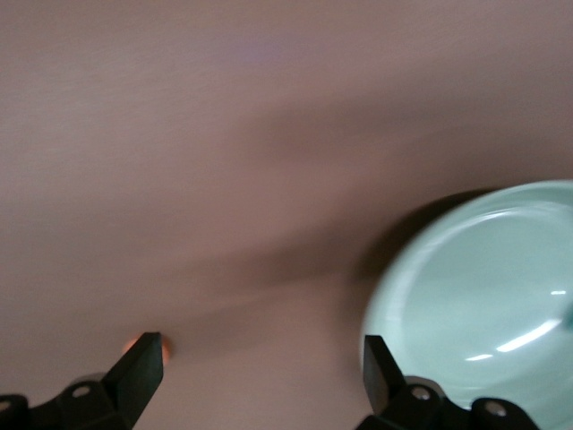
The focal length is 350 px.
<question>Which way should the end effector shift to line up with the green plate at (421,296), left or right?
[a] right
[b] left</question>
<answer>a</answer>
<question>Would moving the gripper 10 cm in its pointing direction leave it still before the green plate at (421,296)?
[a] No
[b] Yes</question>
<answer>a</answer>
